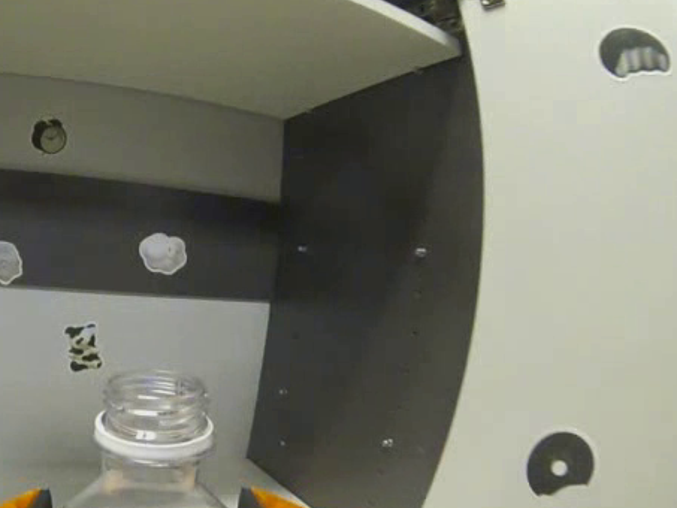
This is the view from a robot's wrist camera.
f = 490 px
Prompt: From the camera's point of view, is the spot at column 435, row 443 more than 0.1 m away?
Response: Yes

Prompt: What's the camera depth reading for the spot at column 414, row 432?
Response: 0.319 m

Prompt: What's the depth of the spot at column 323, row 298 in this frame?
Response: 0.437 m

